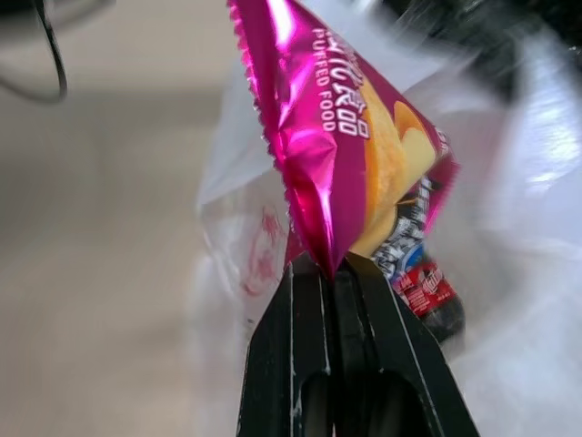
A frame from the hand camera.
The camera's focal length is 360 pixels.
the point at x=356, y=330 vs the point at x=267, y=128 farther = point at x=267, y=128
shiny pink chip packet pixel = x=346, y=155
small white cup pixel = Not in view.
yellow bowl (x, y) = Not visible.
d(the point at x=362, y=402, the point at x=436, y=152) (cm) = 8.5
